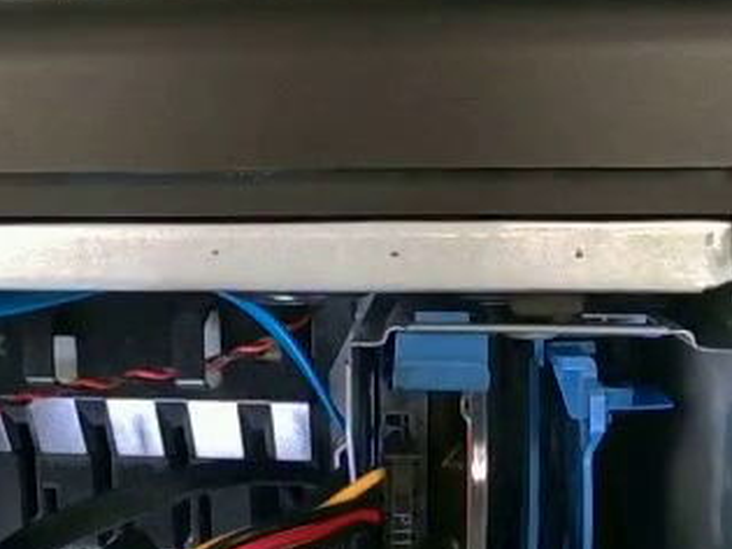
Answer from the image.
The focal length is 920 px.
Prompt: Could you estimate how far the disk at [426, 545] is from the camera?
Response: 16.2 cm

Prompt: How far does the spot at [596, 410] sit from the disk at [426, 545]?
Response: 3.9 cm

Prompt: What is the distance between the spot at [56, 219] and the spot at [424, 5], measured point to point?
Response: 6.7 cm

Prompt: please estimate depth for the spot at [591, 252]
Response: 14.0 cm

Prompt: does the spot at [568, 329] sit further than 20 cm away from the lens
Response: No

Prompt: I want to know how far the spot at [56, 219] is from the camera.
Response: 14.7 cm

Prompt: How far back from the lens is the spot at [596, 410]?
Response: 16.5 cm

